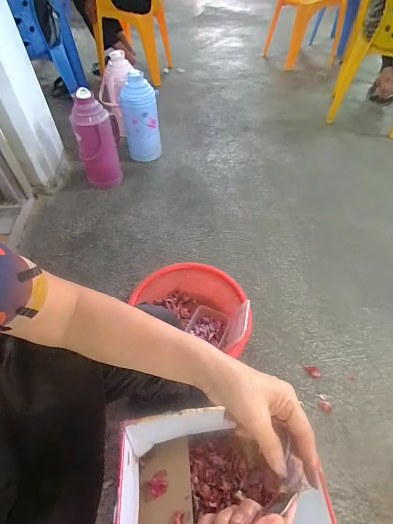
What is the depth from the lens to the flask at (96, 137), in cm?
123.6
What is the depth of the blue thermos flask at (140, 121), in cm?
138.4
